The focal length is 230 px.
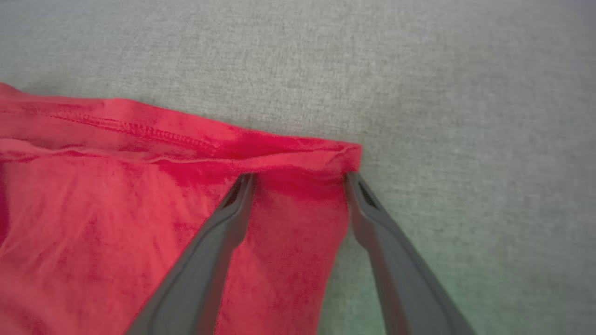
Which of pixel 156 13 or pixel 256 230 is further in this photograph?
pixel 156 13

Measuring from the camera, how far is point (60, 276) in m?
0.114

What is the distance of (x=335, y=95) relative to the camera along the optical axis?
0.126 m

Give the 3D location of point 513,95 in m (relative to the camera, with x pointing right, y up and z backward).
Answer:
(0.114, 0.036, -0.115)

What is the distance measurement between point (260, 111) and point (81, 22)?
0.172 meters

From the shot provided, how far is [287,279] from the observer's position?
106 mm

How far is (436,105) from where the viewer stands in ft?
0.388

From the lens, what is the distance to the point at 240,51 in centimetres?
14.0

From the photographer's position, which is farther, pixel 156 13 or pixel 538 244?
pixel 156 13

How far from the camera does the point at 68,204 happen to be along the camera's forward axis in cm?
12.3

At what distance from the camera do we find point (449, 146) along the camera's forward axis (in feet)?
0.370

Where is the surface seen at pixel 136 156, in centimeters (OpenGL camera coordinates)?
(-8.9, 0.4, -12.4)

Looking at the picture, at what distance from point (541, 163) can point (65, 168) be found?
256mm

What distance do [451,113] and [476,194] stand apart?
4.3 cm

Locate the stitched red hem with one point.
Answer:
[280, 153]

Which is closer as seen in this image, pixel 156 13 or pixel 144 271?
pixel 144 271

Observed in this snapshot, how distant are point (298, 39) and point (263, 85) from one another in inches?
1.43

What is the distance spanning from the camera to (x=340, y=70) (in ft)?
0.425
